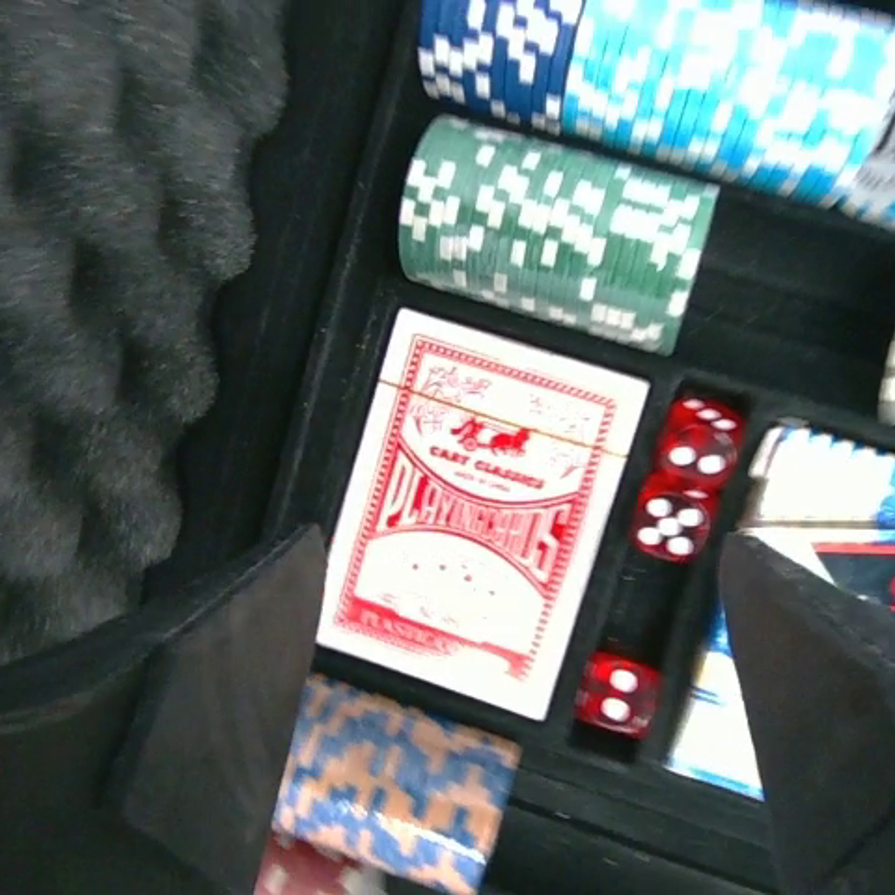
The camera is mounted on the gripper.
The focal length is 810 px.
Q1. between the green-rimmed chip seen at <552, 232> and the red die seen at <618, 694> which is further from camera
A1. the red die

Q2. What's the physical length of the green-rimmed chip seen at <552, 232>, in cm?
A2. 6.7 cm

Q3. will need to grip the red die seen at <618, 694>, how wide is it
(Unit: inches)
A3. 0.7 in

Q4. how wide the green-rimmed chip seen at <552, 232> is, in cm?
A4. 3.8 cm

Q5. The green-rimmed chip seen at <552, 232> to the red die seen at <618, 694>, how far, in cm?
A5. 11.3 cm

